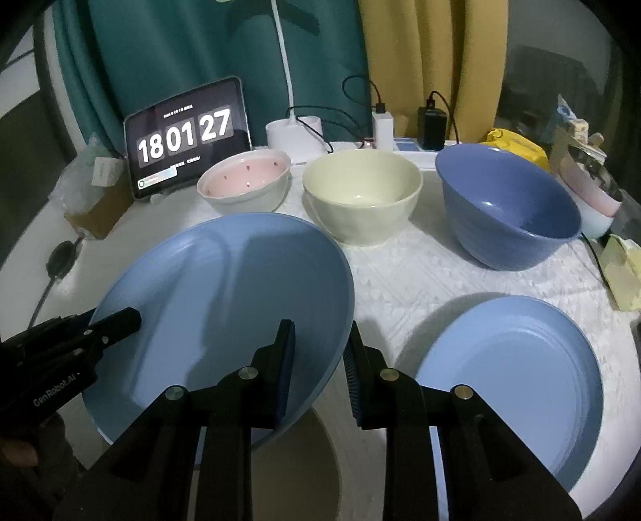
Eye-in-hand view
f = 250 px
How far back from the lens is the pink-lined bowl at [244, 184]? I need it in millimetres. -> 333
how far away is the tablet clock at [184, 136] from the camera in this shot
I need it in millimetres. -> 346
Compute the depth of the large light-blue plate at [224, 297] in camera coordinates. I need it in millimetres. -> 172
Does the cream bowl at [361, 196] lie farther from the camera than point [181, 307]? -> Yes
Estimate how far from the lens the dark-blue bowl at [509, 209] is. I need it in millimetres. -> 229
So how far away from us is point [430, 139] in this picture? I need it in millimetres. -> 323
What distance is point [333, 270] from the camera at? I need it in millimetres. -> 143
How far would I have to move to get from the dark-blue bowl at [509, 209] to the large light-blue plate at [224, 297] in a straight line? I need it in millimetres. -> 320
